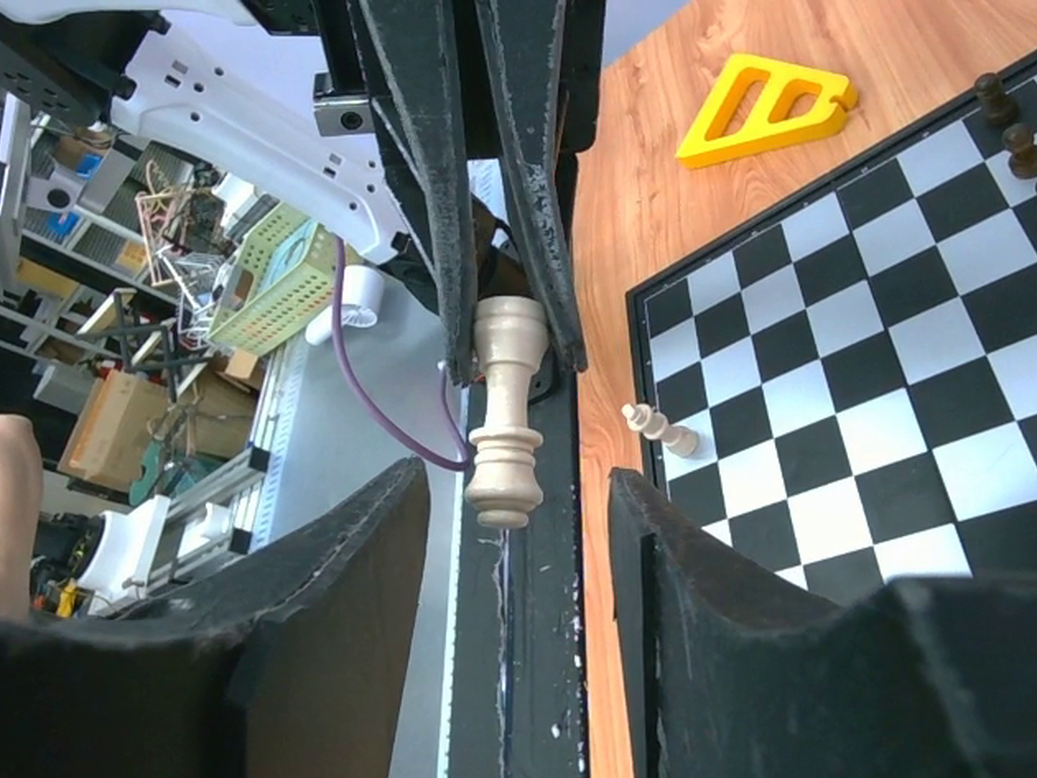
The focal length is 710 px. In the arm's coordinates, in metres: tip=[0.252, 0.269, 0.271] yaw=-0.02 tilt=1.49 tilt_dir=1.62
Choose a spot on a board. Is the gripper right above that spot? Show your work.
Board: pixel (917, 398)
Spot straight below the gripper: (516, 476)
Offset right in the picture ≈ 0.042 m
Offset up in the picture ≈ 0.117 m
Picture right, in the arm's axes = (cos(yaw), sin(yaw)) = (cos(-0.02), sin(-0.02)) = (1.000, -0.020)
Picture up, in the arm's axes = (-sin(yaw), cos(yaw)) = (0.020, 1.000)
Move = offset right × picture right + offset up × picture up = 0.042 × (1.000, -0.020) + 0.117 × (0.020, 1.000) = (0.044, 0.116) m
Target = tip + move = (0.252, 0.269) + (0.044, 0.116) = (0.296, 0.385) m
Length of the move = √(0.044² + 0.116²) = 0.124 m
Lined up (within 0.02 m)? 0.124 ≥ 0.02, so no
